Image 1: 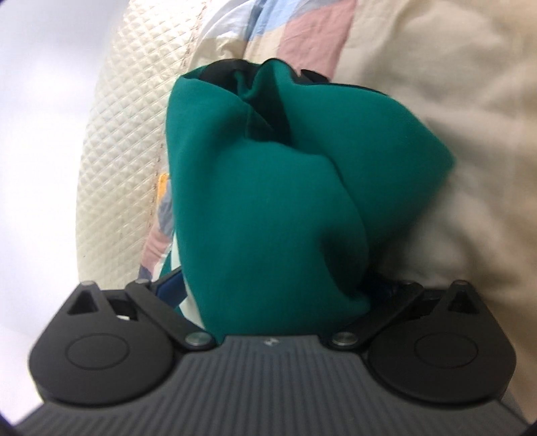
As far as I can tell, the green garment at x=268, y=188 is 0.08 metres from the camera.
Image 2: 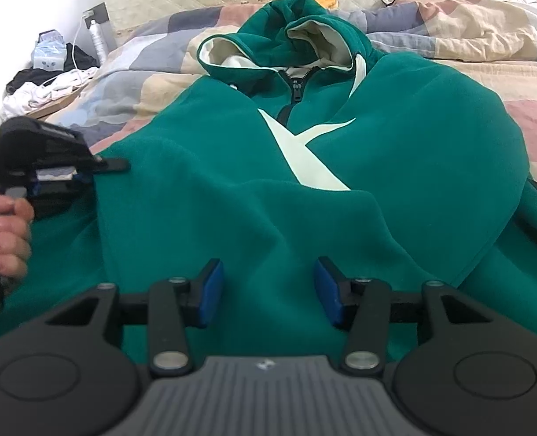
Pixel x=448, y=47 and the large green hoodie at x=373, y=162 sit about 0.47 metres from each other.
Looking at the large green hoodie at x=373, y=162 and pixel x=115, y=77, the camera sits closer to the large green hoodie at x=373, y=162.
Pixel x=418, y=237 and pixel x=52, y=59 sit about 1.44 metres from each other.
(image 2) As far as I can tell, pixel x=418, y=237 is 0.18 metres from the camera.
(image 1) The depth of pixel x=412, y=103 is 0.12 metres.
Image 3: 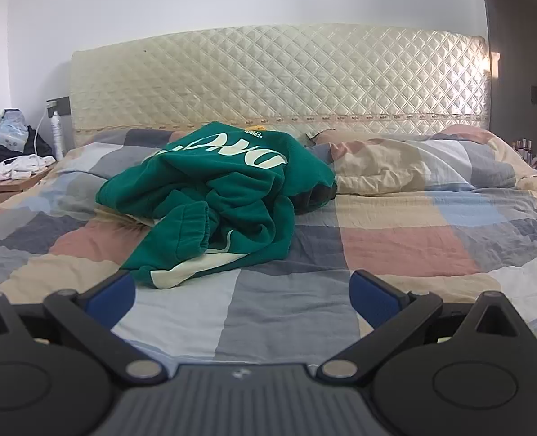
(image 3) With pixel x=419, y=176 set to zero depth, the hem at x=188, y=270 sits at -0.33 metres.
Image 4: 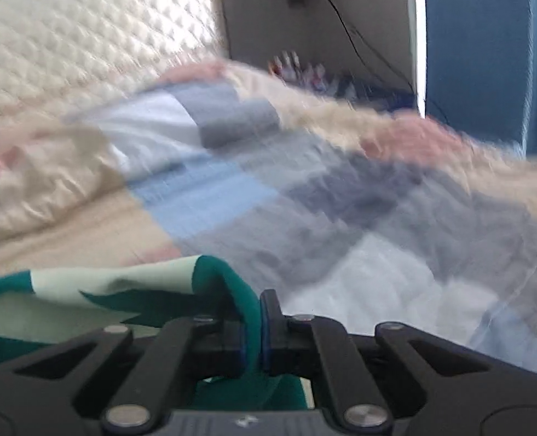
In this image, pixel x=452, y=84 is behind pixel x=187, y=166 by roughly 0.47 metres.
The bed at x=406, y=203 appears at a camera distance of 0.49 metres.
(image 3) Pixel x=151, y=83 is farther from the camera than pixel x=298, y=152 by 0.53 metres.
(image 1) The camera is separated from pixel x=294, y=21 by 0.30 metres.
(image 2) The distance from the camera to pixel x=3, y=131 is 0.19 metres.
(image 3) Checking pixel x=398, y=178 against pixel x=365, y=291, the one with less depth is pixel x=365, y=291.
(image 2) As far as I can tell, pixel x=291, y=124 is 0.34 metres from the camera.
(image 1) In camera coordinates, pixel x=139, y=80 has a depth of 0.79 metres.
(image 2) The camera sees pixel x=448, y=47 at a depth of 0.50 metres.
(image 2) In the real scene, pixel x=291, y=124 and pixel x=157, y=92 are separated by 0.38 metres, point to point.
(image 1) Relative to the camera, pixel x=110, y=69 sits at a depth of 0.74 metres.
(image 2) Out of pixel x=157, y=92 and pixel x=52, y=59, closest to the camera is pixel x=157, y=92.
